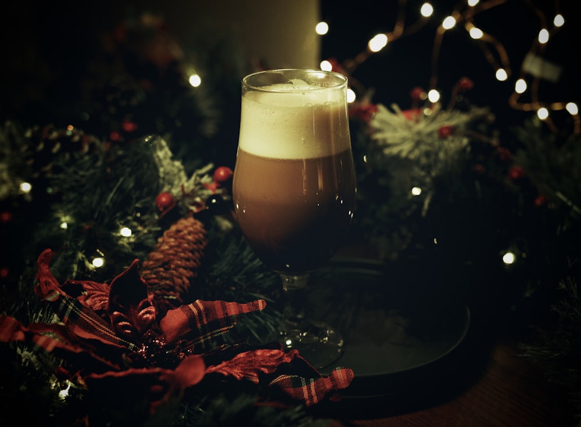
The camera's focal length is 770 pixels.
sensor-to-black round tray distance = 513 mm.
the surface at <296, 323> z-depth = 515 mm.
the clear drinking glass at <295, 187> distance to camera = 455 mm.
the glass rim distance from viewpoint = 489 mm.
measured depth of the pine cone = 470 mm.
